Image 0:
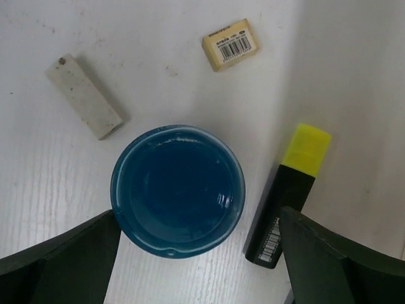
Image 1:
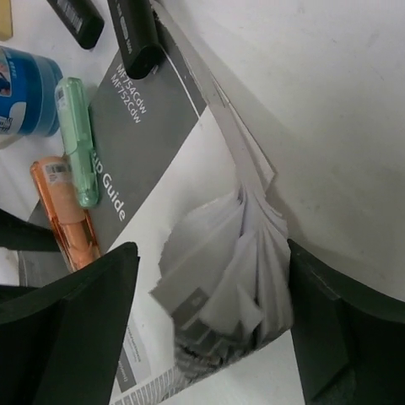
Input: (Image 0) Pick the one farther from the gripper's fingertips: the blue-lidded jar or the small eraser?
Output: The small eraser
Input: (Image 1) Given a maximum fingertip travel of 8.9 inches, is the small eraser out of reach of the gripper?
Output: Yes
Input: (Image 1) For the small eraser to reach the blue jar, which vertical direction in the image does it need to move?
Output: Down
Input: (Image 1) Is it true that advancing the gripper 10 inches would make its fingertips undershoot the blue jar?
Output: No
